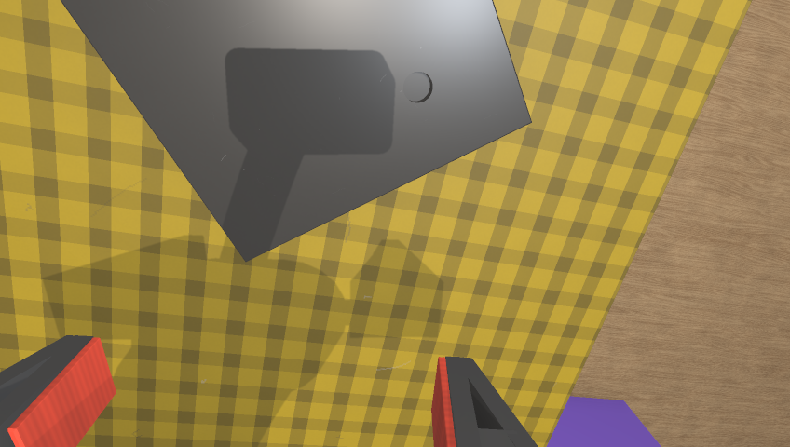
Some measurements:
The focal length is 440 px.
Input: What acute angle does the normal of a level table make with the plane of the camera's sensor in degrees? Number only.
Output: 66
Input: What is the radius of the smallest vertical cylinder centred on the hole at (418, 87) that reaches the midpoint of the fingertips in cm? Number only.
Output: 6
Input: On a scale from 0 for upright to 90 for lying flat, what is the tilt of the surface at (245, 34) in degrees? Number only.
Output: 90
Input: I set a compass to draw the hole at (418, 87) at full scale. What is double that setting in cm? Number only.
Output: 1
